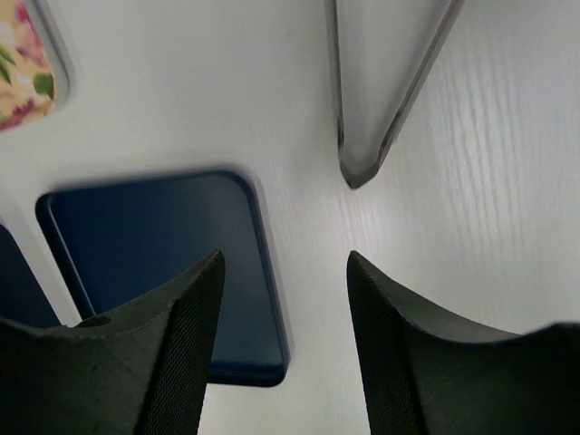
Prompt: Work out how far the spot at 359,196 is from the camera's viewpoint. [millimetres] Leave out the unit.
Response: 224

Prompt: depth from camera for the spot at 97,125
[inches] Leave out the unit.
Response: 9.8

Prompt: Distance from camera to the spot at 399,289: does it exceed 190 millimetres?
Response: No

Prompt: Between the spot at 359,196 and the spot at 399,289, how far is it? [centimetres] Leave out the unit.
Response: 12.8

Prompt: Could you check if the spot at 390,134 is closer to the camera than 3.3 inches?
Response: No

